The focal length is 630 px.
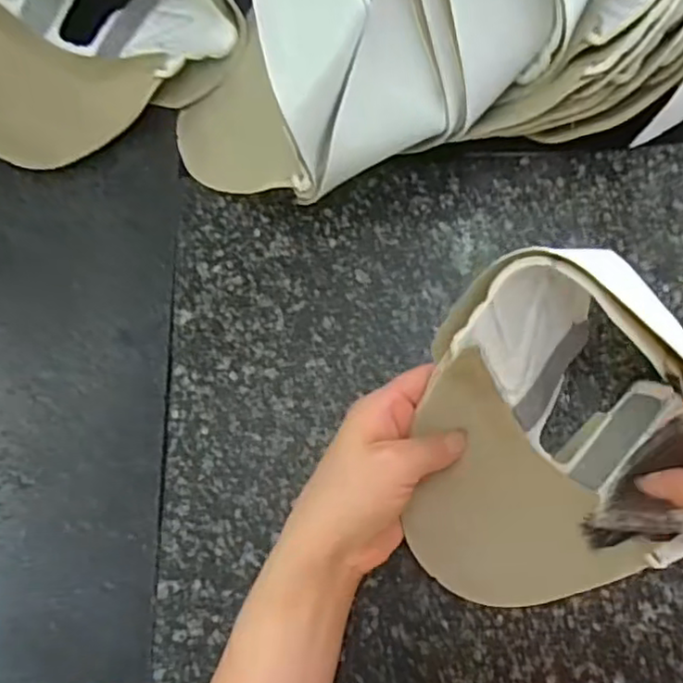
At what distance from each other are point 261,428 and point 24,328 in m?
0.184

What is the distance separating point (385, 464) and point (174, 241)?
9.48 inches

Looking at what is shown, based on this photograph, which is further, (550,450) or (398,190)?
(398,190)

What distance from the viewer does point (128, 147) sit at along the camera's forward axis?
0.487 meters

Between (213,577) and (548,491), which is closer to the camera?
(548,491)

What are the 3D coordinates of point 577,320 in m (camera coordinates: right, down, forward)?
(0.141, -0.011, 0.366)

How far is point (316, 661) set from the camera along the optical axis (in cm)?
31.1

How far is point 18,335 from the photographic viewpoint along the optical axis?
463 mm

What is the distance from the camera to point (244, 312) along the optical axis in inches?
17.20

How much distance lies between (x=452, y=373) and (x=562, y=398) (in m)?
0.090

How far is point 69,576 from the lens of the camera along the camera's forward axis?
1.338 feet

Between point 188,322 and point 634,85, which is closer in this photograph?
point 634,85

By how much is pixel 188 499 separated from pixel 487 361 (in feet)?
0.690

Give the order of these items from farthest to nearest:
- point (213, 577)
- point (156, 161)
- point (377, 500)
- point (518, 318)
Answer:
1. point (156, 161)
2. point (213, 577)
3. point (518, 318)
4. point (377, 500)

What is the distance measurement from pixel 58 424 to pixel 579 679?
0.367 m

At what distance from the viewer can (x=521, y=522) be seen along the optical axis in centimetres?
34.6

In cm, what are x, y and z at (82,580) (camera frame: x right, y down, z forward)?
(-16.3, 15.5, 40.6)

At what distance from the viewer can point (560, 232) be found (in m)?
0.412

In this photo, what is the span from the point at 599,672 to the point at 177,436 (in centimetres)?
29.7

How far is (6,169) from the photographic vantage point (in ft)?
1.641

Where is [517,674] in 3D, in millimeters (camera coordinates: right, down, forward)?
(102, 194, 336)

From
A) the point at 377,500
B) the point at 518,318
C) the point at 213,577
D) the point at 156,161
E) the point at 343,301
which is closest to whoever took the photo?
the point at 377,500

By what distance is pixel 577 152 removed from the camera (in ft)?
1.400
